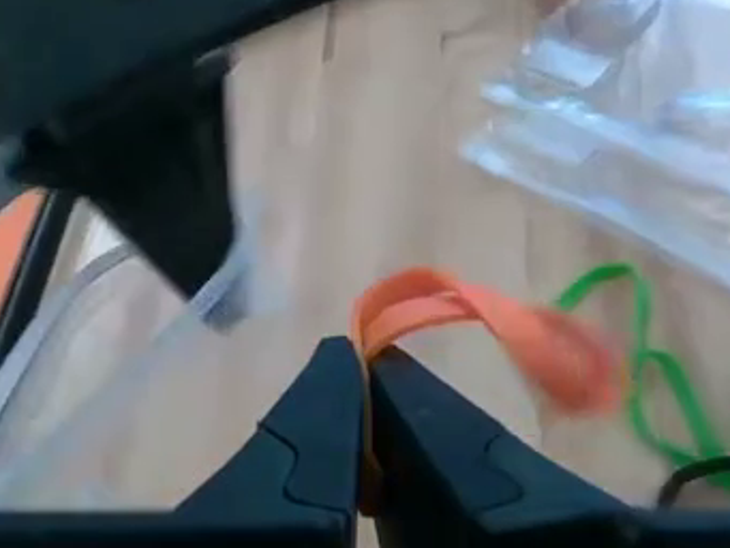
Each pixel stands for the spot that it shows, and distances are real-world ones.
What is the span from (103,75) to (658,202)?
27.4 cm

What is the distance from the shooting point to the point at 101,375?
0.431 metres

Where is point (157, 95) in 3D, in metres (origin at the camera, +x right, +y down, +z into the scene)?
(-0.052, -0.044, 0.167)

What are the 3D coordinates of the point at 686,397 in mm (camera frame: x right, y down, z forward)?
(120, 46, 274)

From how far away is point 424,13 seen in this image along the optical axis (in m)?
0.471

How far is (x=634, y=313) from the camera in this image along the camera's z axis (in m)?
0.300

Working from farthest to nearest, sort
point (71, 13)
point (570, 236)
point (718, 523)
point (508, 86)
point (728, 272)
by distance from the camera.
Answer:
1. point (508, 86)
2. point (570, 236)
3. point (728, 272)
4. point (71, 13)
5. point (718, 523)

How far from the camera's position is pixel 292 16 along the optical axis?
551 mm

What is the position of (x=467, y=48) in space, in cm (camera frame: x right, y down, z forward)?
(6.2, -14.0, 43.3)

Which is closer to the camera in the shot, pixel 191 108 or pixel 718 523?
pixel 718 523

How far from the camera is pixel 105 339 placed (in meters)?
0.449

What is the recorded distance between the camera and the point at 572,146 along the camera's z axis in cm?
35.8

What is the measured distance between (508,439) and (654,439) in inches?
8.76

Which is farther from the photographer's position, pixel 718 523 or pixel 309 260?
pixel 309 260

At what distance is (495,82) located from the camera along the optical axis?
1.334 ft

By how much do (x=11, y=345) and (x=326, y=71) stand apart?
11.88 inches

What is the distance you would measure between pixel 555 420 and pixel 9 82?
0.248 m

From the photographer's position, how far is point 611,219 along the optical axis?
327 mm

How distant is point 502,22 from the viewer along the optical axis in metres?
0.431

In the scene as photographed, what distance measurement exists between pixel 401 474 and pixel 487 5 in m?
0.421

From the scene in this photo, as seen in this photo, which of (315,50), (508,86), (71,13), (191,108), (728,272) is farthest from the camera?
(315,50)

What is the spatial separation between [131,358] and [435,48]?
10.89 inches

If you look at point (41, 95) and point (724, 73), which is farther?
point (724, 73)
